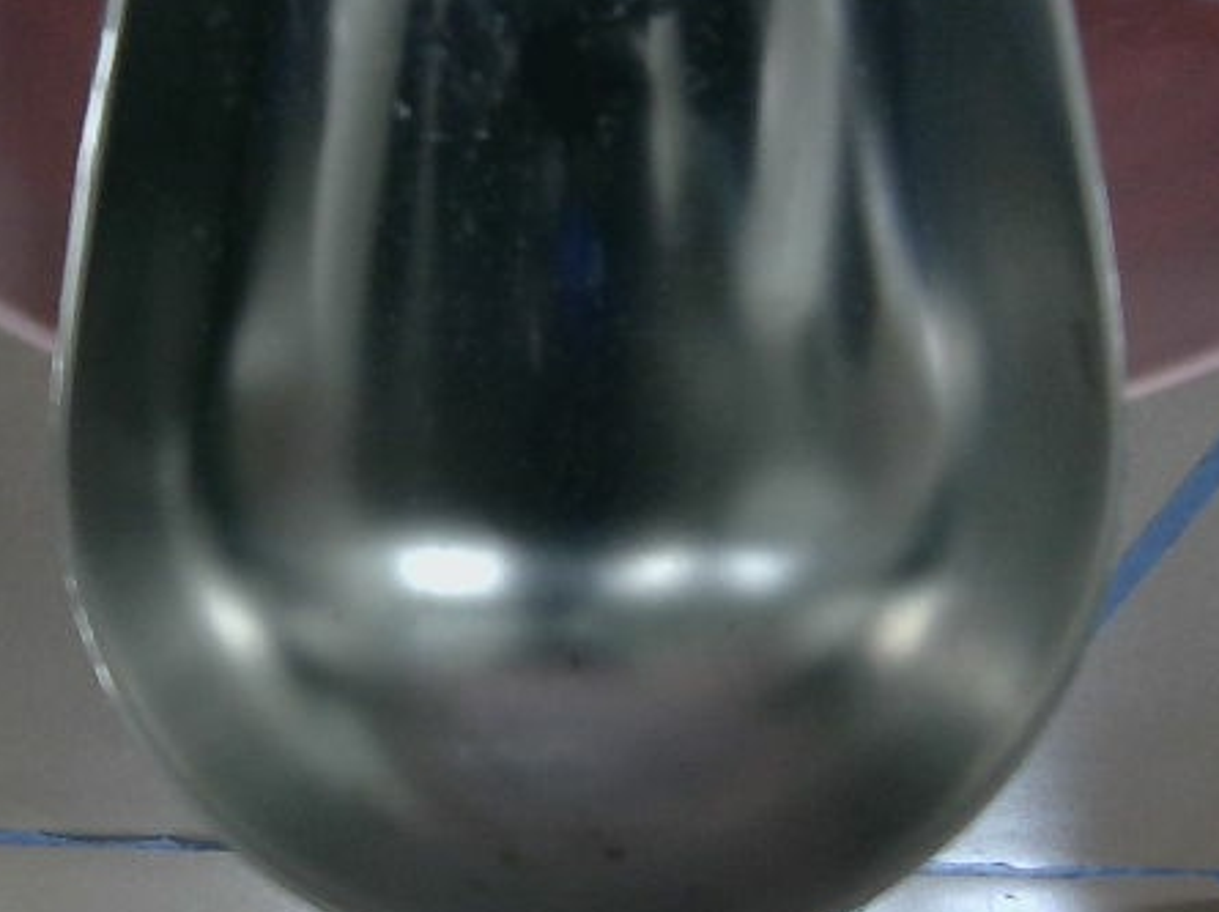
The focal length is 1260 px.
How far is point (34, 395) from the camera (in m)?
0.275
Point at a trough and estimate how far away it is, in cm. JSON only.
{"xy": [582, 393], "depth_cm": 11.9}
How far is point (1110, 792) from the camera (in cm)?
42.3
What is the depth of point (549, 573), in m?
0.118
